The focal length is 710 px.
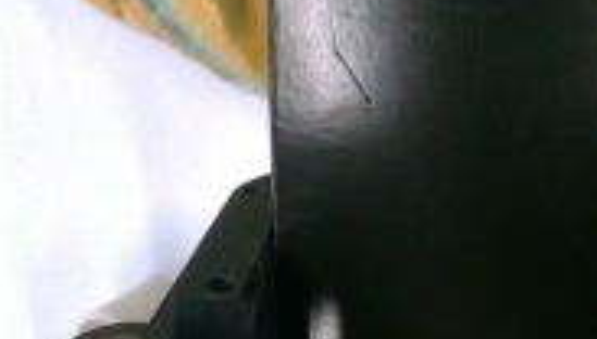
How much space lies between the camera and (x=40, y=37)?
243 millimetres

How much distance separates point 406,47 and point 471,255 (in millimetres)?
24

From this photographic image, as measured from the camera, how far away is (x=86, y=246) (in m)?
0.252

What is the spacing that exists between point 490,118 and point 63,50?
195 millimetres

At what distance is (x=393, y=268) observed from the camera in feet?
0.263

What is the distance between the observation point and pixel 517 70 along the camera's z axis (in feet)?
0.237

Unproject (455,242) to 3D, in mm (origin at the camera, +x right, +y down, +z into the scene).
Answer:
(18, 8, 78)

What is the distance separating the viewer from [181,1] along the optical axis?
13.9 cm

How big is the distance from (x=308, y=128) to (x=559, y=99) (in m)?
0.027

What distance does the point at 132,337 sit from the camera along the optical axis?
0.240 feet

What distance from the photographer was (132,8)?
0.165 m

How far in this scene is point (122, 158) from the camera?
24.2 centimetres

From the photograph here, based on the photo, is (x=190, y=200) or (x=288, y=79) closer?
(x=288, y=79)

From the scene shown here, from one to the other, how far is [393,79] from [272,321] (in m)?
0.030

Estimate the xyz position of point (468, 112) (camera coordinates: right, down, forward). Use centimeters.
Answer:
(1.8, -0.6, 7.5)

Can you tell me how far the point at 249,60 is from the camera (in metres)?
0.139

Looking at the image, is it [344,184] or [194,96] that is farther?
[194,96]

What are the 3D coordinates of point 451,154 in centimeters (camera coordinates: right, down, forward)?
(1.7, -0.2, 7.6)

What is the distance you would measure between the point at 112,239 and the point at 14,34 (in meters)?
0.074

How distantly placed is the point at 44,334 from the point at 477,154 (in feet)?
0.738
